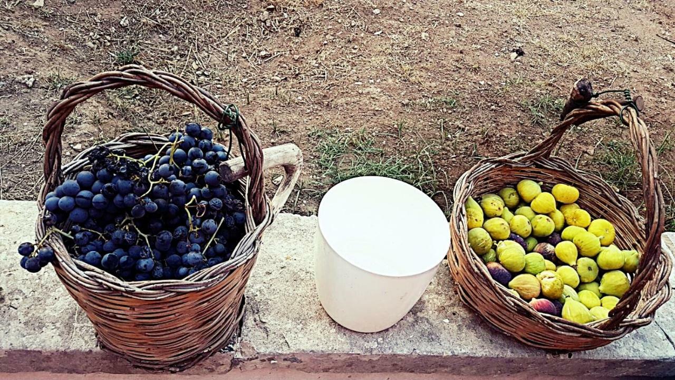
What's the overall length of the basket handle near column 649, row 178? Reply in plain English.

My estimate is 0.306 m.

How broad is the woven wicker basket near column 166, row 303? Reply in plain English.

0.285 m wide.

Any idea how wide the wooden stick near column 268, row 161 is? Reply in plain English.

0.027 m or so.

